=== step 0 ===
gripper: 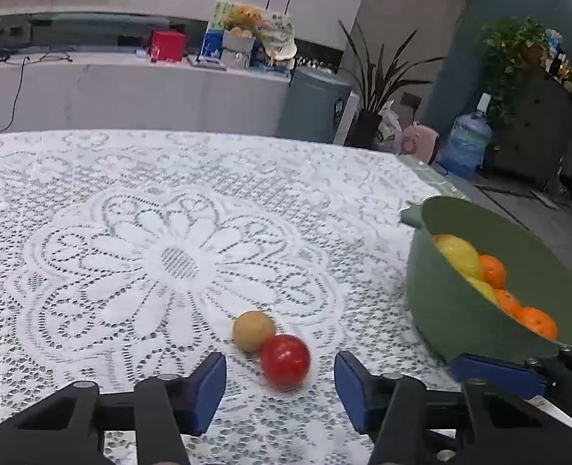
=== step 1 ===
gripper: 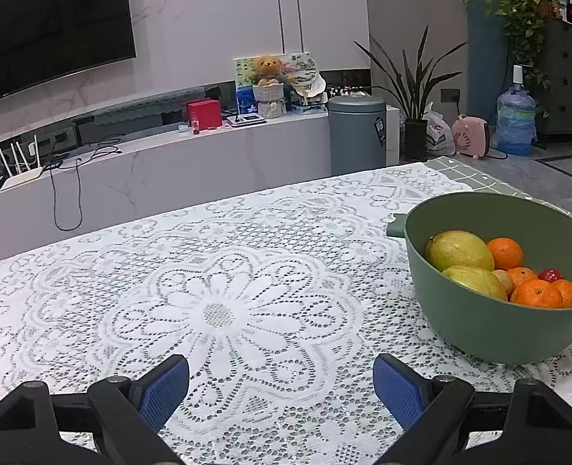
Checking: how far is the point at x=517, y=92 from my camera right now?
The camera sees the point at x=517, y=92 at a depth of 79.4in.
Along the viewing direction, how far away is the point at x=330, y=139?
The point at x=330, y=139 sits 69.2in from the camera.
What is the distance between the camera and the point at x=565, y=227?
Along the camera's viewing axis, the point at x=565, y=227 is 12.4in out.
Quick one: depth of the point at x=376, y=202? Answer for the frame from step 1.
The depth of the point at x=376, y=202 is 21.9in.
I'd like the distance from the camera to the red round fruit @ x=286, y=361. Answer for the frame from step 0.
The depth of the red round fruit @ x=286, y=361 is 8.3in.
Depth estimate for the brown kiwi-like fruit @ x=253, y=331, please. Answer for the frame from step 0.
From where the picture was taken, the brown kiwi-like fruit @ x=253, y=331 is about 8.8in away.
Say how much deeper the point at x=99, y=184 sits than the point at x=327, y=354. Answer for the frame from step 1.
Measured from the camera, the point at x=99, y=184 sits behind the point at x=327, y=354 by 45.8in.
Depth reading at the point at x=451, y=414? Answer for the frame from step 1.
The z-distance from the camera to the point at x=451, y=414 is 3.0in.
